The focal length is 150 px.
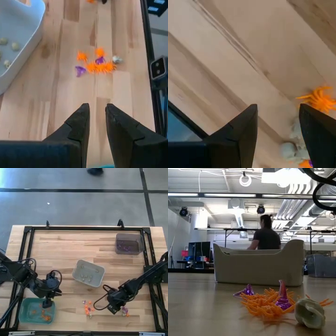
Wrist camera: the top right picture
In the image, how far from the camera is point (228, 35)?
116mm

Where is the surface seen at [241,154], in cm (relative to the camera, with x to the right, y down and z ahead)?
(-0.4, 2.9, 6.2)

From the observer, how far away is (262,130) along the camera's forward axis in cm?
15.7

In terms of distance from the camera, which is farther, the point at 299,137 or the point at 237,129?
the point at 299,137

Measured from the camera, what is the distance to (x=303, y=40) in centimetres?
9.3

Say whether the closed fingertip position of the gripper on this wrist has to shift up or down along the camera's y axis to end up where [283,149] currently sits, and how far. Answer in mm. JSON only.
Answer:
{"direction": "down", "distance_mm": 44}

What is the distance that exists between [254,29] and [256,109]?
5.4 cm

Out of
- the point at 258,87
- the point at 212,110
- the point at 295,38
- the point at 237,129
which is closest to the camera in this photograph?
the point at 237,129

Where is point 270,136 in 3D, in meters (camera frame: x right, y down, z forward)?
(0.020, 0.055, 0.157)

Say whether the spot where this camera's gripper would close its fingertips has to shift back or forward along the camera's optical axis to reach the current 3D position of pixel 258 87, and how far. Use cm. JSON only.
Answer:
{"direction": "forward", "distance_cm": 2.2}

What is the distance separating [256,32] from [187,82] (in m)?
0.102

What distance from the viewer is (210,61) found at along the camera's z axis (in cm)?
13.7

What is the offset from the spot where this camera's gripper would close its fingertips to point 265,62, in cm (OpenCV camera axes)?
(-1.1, -3.5, 0.6)

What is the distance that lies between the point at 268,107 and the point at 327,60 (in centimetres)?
6.5

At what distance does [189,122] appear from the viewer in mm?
212

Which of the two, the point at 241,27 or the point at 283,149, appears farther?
the point at 283,149

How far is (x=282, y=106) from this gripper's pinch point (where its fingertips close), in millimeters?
22

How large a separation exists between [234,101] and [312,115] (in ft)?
0.287

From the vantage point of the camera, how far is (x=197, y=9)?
0.116 meters

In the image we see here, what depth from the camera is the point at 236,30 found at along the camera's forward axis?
4.34 inches

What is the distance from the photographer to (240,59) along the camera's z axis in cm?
12.2

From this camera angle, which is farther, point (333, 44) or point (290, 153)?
point (290, 153)

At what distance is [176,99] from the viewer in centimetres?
19.5

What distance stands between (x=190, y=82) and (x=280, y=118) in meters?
0.101

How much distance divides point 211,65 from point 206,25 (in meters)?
0.034

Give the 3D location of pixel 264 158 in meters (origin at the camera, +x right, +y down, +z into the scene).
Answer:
(0.016, 0.092, 0.184)

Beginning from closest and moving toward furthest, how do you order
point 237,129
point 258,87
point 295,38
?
point 237,129
point 295,38
point 258,87
